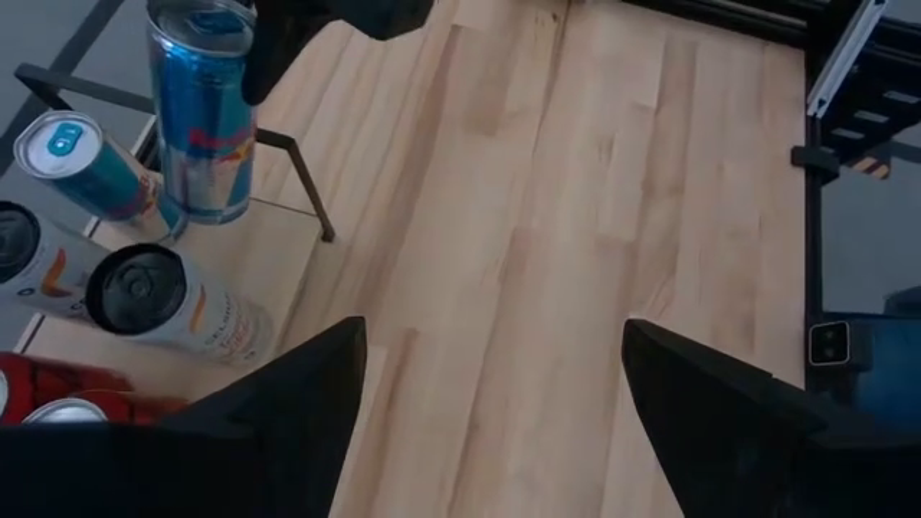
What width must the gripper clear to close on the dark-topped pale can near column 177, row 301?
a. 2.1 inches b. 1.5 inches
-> a
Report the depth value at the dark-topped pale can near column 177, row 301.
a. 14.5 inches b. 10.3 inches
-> b
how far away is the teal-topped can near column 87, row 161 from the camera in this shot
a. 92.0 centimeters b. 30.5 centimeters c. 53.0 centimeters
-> b
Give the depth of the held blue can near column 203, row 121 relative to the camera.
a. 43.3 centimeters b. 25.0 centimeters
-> b
